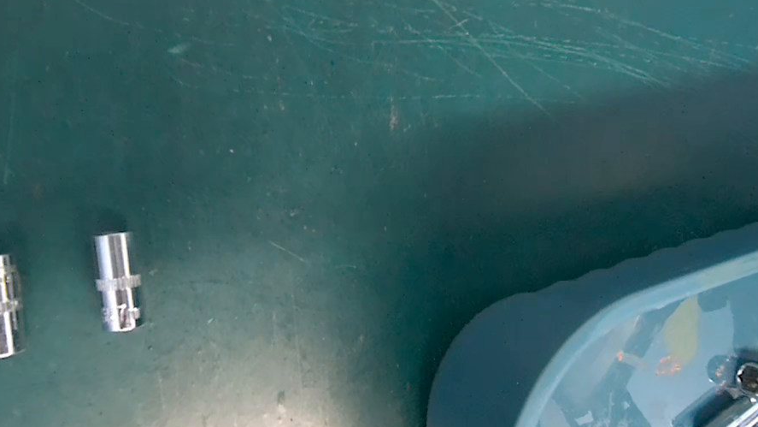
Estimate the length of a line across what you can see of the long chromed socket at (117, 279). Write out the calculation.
Actual size ≈ 2.5 cm
Opposite edges: (115, 233), (120, 332)
Size in pixels = √((120 − 115)² + (332 − 233)²) = 99 px
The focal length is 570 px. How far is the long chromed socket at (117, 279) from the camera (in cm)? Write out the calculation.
Depth = focal length × actual size ÷ size in pixels = 570 × 2.5 ÷ 99 = 14.4 cm
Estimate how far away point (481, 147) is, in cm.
19.7
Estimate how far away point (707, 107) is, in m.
0.227
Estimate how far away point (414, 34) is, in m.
0.187
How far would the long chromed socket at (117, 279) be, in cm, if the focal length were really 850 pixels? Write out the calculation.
Depth = focal length × actual size ÷ size in pixels = 850 × 2.5 ÷ 99 = 21.5 cm
